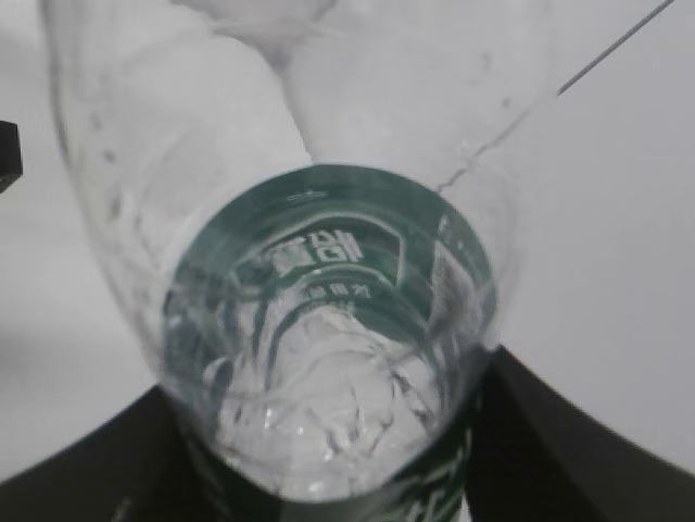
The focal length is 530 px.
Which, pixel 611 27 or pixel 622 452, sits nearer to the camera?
pixel 622 452

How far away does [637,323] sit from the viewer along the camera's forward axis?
383mm

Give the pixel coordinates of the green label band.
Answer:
(326,262)

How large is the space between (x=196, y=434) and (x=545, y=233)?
0.371 m

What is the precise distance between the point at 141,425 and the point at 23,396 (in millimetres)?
234

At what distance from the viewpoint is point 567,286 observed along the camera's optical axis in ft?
1.328

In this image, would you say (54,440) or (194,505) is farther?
(54,440)

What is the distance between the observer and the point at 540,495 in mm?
68

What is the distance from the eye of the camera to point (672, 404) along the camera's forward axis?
368mm

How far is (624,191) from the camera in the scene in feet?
1.234

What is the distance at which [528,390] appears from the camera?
87 mm

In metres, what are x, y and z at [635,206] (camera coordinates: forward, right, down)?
(0.374, 0.199, -0.024)

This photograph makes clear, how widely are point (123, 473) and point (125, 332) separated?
0.291 meters

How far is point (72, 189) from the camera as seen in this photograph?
381 mm

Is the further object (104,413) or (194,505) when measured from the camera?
(104,413)

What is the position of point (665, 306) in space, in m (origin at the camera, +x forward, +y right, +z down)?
(0.375, 0.220, 0.045)

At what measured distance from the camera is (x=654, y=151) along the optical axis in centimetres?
36.5
